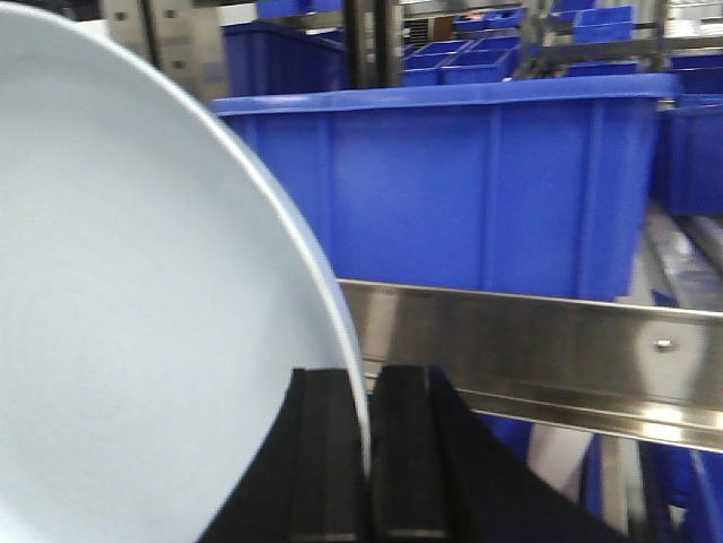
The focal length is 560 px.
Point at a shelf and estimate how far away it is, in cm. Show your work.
Location: (633, 373)
Edge pixels: (526, 420), (537, 297)
Apparent span = sqrt((537 - 526)^2 + (420 - 297)^2) = 123 px
Real span ≈ 9.9 cm
Depth = focal length * real span / apparent span = 560 * 9.9 / 123 = 45.1 cm
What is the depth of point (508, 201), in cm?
39.5
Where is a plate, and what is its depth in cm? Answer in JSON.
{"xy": [136, 306], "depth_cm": 15.4}
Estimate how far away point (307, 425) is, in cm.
9.5
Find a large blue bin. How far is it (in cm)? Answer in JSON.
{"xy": [475, 192], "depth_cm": 40.1}
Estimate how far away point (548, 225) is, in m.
0.39
